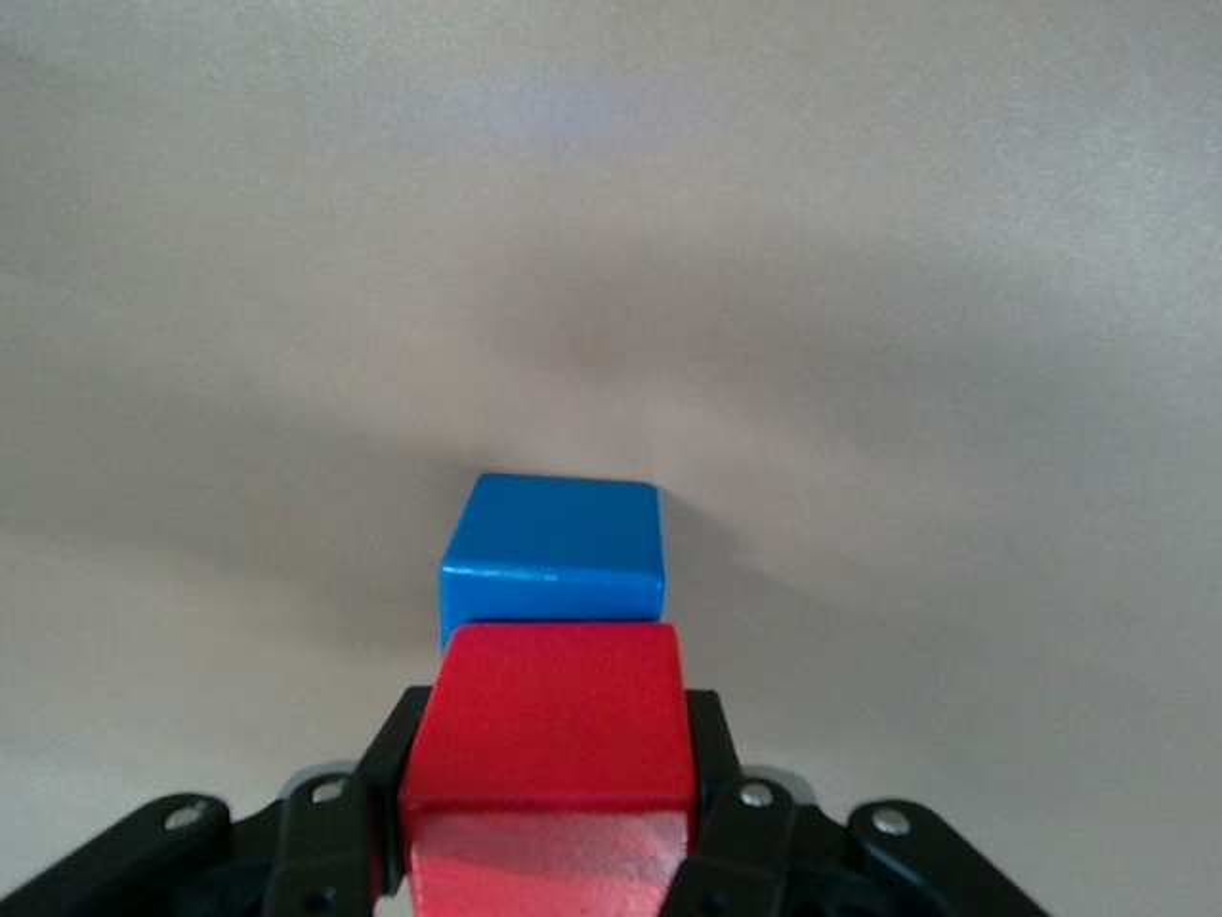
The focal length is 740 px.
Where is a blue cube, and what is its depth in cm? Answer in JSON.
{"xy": [556, 547], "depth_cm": 17.1}
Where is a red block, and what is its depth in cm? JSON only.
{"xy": [547, 736], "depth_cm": 12.9}
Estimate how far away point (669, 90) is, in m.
0.164
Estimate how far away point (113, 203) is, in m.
0.176
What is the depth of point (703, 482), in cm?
20.3
